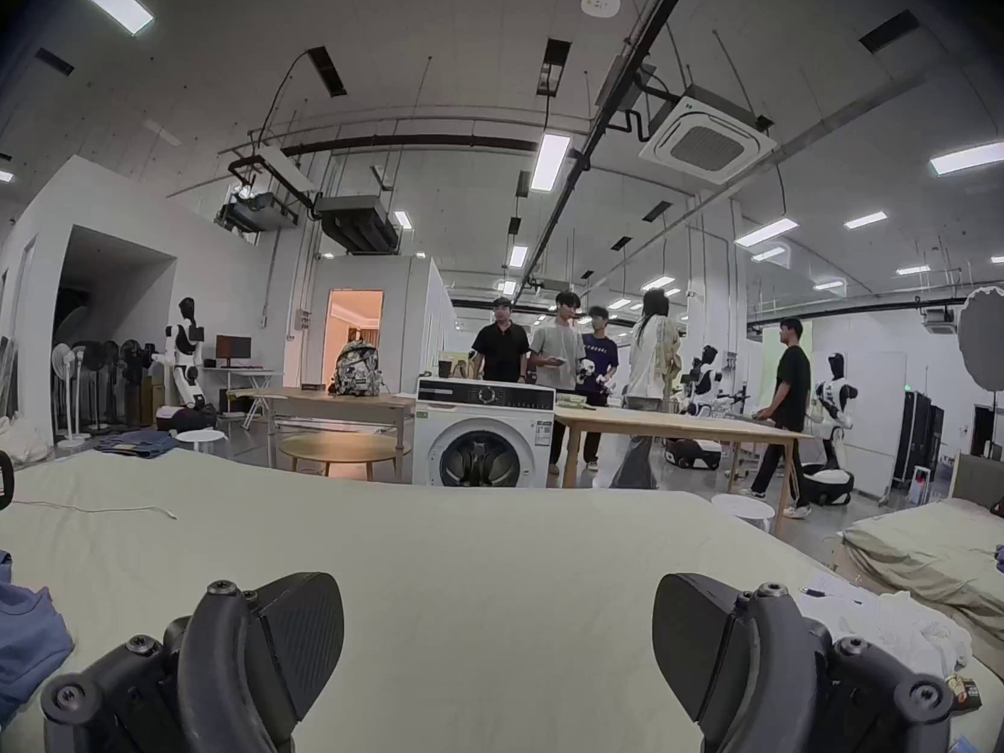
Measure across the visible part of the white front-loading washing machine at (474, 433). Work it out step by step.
Physical size ≈ 57.9 cm
Edge pixels: (414, 429), (551, 439)
Size in the image = √((551 - 414)² + (439 - 429)²) = 137 px
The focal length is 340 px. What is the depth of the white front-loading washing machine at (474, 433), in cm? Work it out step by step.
Distance = focal length · physical size / size in the image = 340 · 57.9 / 137 = 143.7 cm
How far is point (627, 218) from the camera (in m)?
7.139
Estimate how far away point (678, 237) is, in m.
6.224
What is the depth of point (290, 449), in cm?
156.7
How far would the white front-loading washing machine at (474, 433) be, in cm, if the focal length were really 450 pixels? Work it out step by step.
Distance = focal length · physical size / size in the image = 450 · 57.9 / 137 = 190.2 cm
